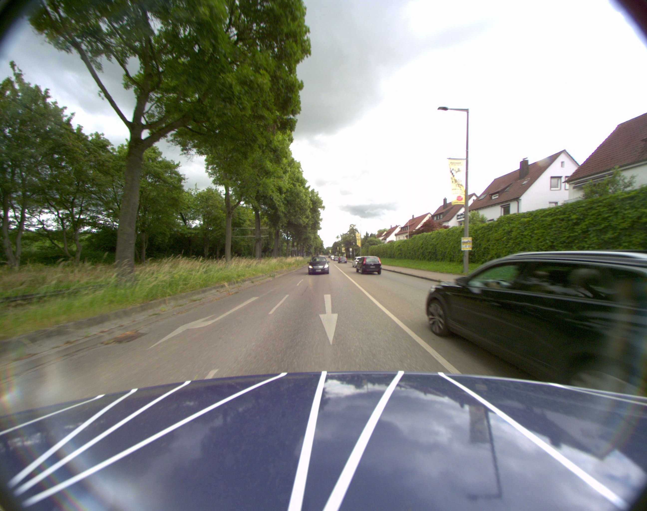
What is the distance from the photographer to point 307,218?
95.7 ft

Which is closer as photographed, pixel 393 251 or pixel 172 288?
pixel 172 288

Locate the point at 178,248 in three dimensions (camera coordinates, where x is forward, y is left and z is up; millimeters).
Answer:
(36763, 23681, 1541)

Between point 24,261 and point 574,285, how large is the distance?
2696cm

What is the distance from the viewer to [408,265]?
26.6m

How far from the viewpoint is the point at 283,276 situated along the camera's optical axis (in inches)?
773

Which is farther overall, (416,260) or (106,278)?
(416,260)

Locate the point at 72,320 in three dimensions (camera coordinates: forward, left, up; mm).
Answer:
(4779, 5317, -1317)

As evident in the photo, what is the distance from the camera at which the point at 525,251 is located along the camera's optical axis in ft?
41.4

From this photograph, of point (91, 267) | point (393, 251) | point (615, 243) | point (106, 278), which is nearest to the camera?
point (615, 243)

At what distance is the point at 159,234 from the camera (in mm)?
27250

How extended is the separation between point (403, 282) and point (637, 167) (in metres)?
19.4

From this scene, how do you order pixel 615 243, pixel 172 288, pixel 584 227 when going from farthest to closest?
1. pixel 584 227
2. pixel 615 243
3. pixel 172 288

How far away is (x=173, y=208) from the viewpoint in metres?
28.7

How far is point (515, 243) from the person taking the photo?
1314 cm

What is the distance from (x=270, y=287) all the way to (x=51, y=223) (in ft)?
73.9

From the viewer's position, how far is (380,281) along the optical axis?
1479 cm

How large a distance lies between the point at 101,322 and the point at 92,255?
906 inches

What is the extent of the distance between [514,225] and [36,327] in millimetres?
19492

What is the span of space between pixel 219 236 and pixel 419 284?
35701 mm

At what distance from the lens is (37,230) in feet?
63.4

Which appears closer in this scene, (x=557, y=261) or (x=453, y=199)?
(x=557, y=261)

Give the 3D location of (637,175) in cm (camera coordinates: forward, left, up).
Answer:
(1638, -2258, 597)
